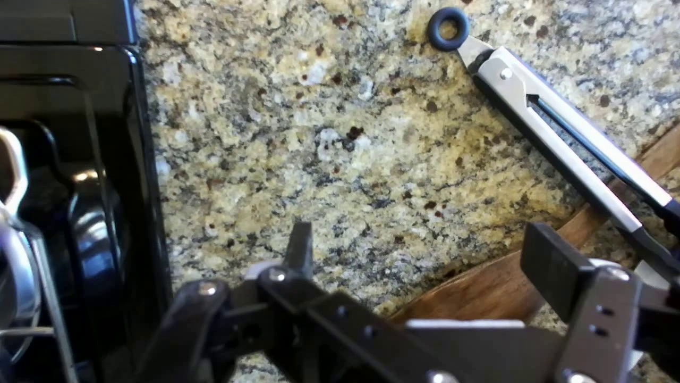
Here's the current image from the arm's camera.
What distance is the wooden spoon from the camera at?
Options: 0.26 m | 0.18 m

0.26 m

